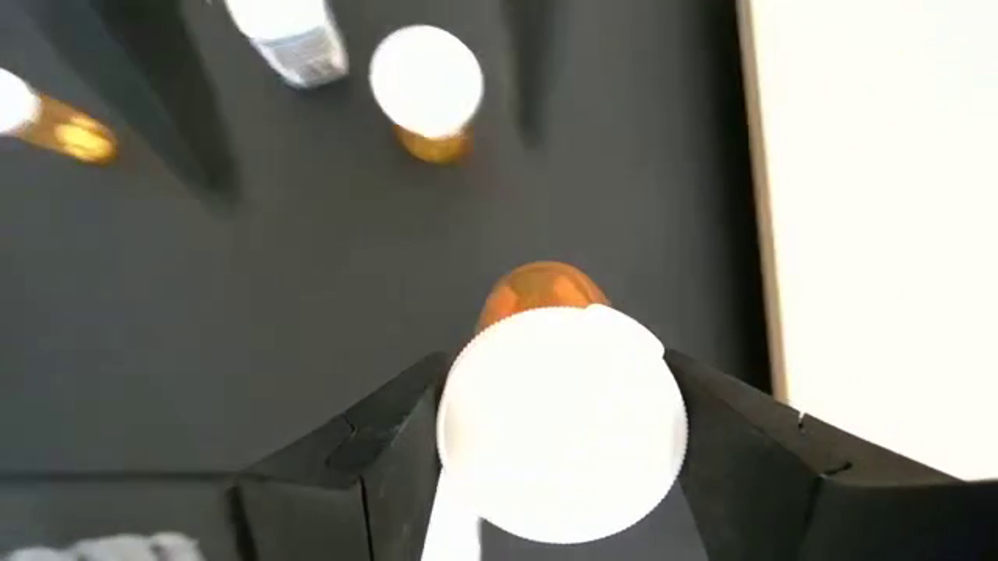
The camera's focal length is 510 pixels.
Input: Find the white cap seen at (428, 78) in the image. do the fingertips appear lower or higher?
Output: Lower.
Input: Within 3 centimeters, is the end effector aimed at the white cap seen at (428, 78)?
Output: No.
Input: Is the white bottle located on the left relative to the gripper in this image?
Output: Yes.
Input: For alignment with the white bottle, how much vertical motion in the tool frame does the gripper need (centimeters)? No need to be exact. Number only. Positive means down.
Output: -8
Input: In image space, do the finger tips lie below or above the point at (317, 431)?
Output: Above.
